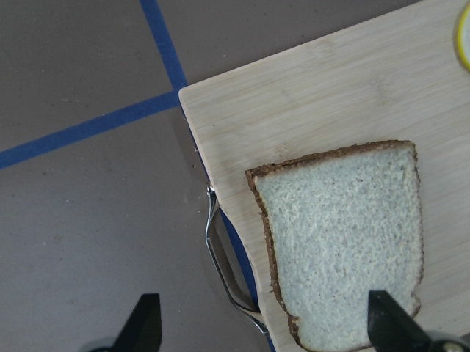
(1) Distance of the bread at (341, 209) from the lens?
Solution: 21.7 cm
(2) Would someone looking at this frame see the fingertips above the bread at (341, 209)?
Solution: no
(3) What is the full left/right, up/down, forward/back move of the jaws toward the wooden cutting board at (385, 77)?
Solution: right by 8.5 cm; up by 11.4 cm; forward by 7.5 cm
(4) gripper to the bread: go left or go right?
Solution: right
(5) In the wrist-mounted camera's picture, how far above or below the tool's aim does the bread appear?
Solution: up by 3.0 cm
